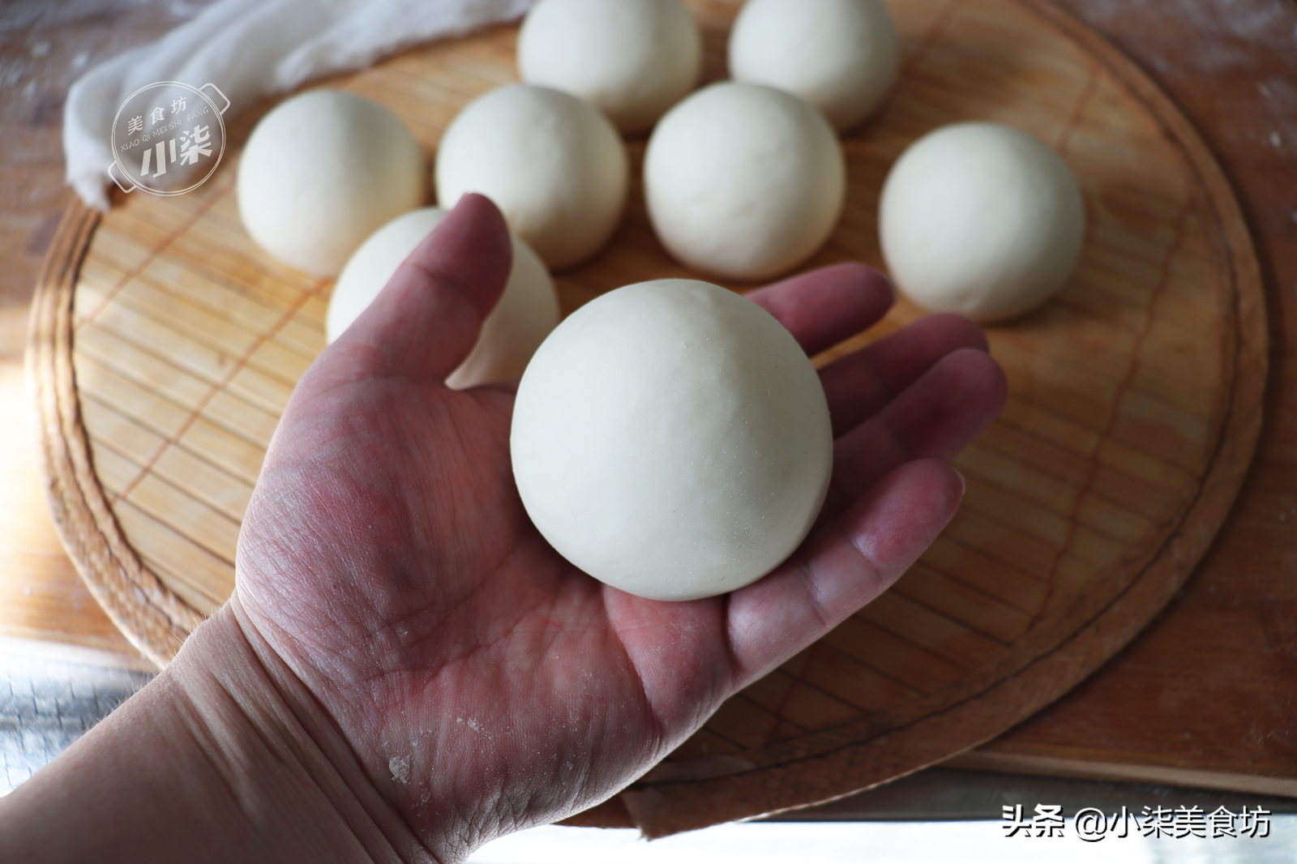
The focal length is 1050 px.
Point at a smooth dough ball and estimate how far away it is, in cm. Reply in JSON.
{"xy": [671, 440], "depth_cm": 20.0}
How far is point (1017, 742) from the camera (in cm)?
24.8
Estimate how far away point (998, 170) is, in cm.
29.7
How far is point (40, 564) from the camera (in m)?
0.272
